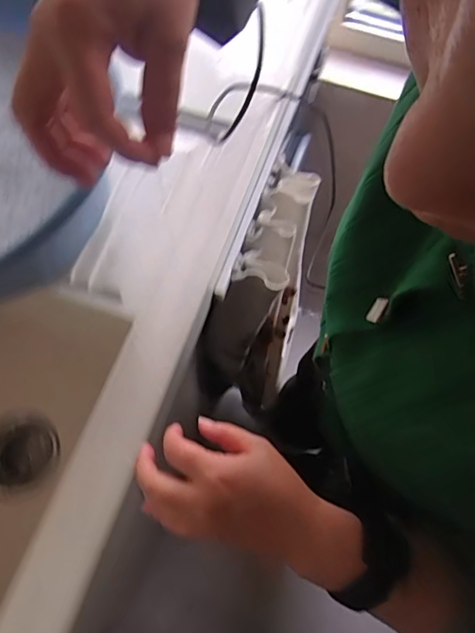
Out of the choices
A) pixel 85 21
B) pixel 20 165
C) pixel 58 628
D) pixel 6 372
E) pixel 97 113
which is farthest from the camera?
pixel 6 372

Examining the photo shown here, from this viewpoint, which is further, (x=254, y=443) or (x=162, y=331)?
(x=162, y=331)

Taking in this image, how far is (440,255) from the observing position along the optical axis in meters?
0.251

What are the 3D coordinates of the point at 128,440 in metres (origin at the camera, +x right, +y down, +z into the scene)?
(-0.099, 0.113, 0.428)

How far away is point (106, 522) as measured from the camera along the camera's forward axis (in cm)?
40.7

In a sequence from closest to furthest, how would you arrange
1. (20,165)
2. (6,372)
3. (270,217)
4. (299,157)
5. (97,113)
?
(97,113) < (20,165) < (270,217) < (6,372) < (299,157)

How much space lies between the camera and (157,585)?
6.343ft

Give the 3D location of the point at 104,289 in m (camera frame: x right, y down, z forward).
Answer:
(-0.142, -0.028, 0.502)

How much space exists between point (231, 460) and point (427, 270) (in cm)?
18.7

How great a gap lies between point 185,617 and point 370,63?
2063 mm

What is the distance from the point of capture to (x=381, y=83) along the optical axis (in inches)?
39.71

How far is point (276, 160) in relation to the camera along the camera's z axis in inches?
23.69

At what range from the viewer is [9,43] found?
518 mm

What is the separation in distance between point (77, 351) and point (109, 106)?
1.801 ft

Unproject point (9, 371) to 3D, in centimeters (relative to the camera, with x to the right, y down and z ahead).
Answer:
(-32.9, 7.9, 67.8)

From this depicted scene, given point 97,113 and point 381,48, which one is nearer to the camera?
point 97,113

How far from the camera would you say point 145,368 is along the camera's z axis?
0.461 meters

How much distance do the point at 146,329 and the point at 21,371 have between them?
31.1 centimetres

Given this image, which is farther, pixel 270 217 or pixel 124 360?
pixel 270 217

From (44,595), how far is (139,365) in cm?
20.7

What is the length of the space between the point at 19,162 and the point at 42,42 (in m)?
0.302

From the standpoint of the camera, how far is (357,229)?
325 mm

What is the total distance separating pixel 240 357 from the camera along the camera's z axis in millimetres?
831
